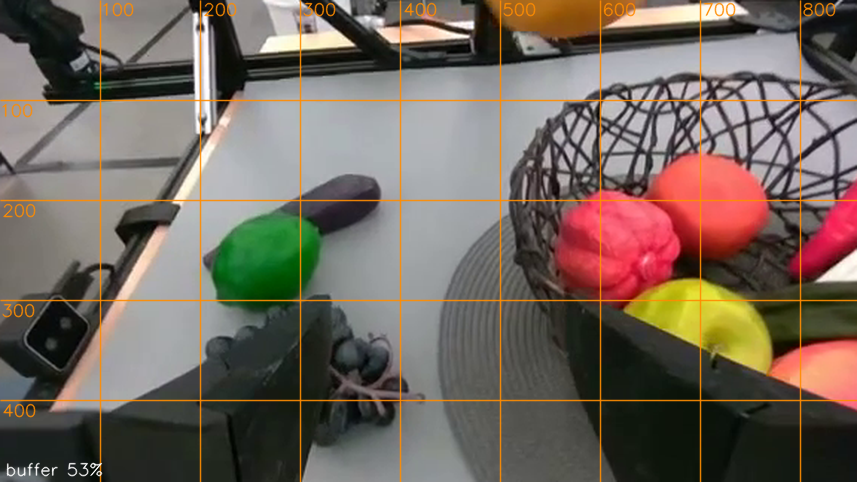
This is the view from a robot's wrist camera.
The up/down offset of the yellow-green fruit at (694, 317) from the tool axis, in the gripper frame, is 7.1 cm down.
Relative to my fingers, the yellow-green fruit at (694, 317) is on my right.
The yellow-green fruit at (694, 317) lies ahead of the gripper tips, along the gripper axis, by 11.4 cm.
